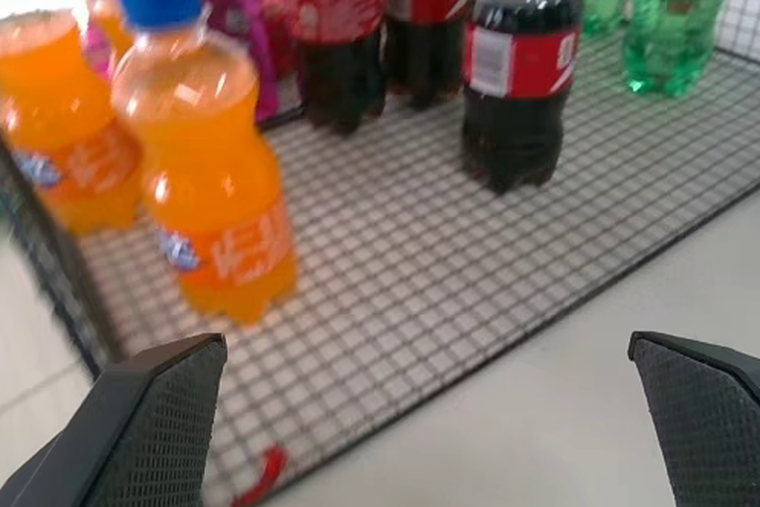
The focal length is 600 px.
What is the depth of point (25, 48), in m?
0.282
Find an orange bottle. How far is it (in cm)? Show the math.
Location: (185, 83)
Endpoints: (143, 163), (255, 127)
Size in the image = √((255 − 143)² + (163 − 127)²) = 118 px
True size ≈ 4.8 cm
Distance from the camera = focal length × true size / size in the image = 600 × 4.8 / 118 = 24.4 cm
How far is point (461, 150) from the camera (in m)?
0.399
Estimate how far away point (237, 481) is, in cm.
24.3
